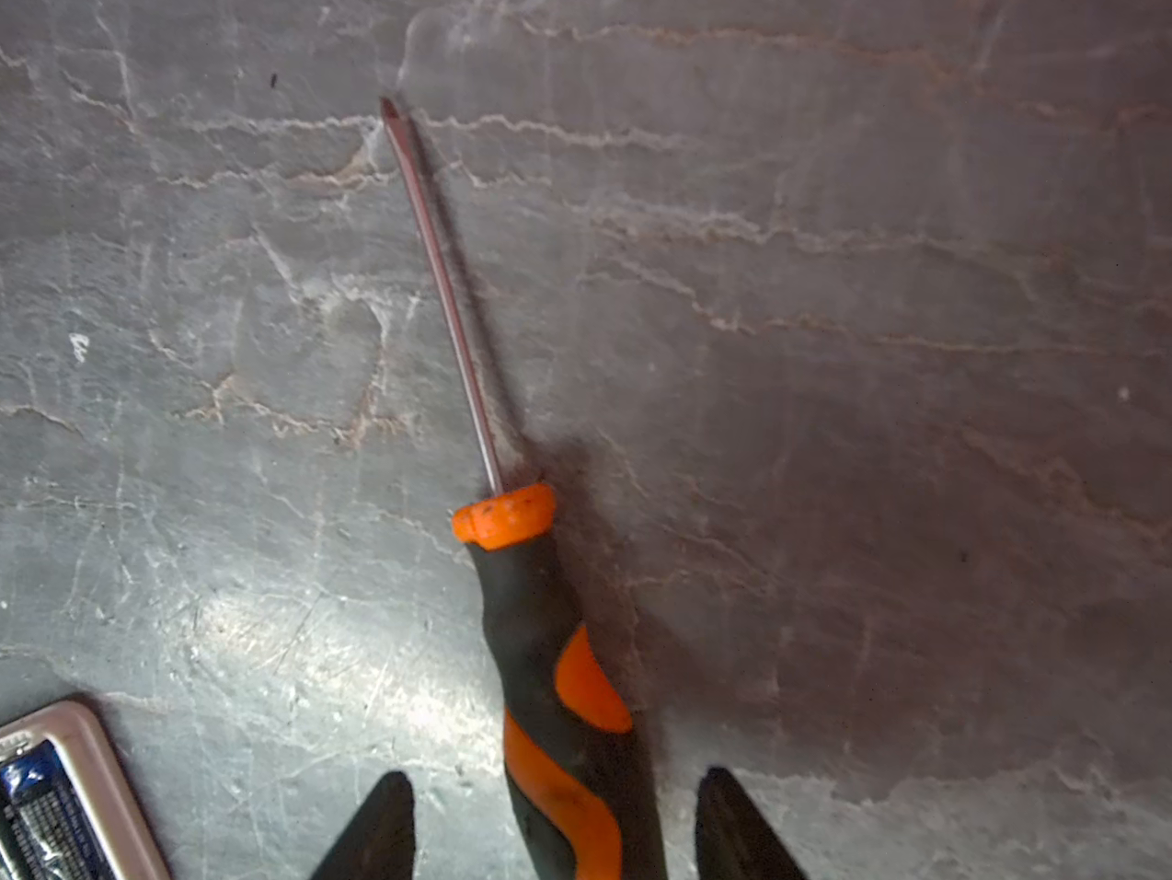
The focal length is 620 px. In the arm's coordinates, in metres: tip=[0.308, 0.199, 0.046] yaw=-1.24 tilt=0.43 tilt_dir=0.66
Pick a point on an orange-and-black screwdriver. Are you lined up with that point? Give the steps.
Orange-and-black screwdriver: pixel (558, 715)
Spot straight below the gripper: (548, 771)
Error right in the image ≈ 0.002 m
Error up in the image ≈ 0.008 m
Image right, in the arm's axes = (cos(yaw), sin(yaw)) = (cos(-1.24), sin(-1.24)) = (0.325, -0.946)
Image up, in the arm's axes = (-sin(yaw), cos(yaw)) = (0.946, 0.325)
Move = error right × image right + error up × image up = 0.002 × (0.325, -0.946) + 0.008 × (0.946, 0.325) = (0.008, 0.001) m
Goal = tip + move = (0.308, 0.199) + (0.008, 0.001) = (0.316, 0.200) m
Length of the move = √(0.008² + 0.001²) = 0.008 m
Lined up (within 0.02 m)? 0.008 < 0.02, so yes
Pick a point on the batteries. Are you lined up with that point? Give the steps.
Batteries: pixel (48, 862)
Spot straight below the gripper: (548, 771)
Error right in the image ≈ -0.110 m
Error up in the image ≈ -0.033 m
Image right, in the arm's axes = (cos(yaw), sin(yaw)) = (cos(-1.24), sin(-1.24)) = (0.325, -0.946)
Image up, in the arm's axes = (-sin(yaw), cos(yaw)) = (0.946, 0.325)
Move = error right × image right + error up × image up = -0.110 × (0.325, -0.946) + (-0.033) × (0.946, 0.325) = (-0.067, 0.093) m
Goal = tip + move = (0.308, 0.199) + (-0.067, 0.093) = (0.241, 0.292) m
Length of the move = √((-0.067)² + 0.093²) = 0.115 m
Lined up (within 0.02 m)? 0.115 ≥ 0.02, so no
